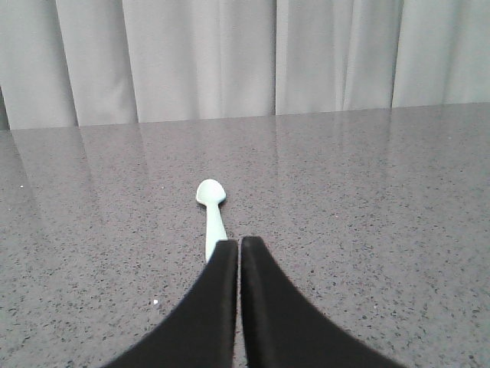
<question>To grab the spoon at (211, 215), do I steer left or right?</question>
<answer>left</answer>
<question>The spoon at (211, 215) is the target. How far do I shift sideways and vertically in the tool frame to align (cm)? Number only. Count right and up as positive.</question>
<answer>(-2.0, -10.6)</answer>
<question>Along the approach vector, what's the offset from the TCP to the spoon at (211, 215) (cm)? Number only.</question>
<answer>22.6</answer>
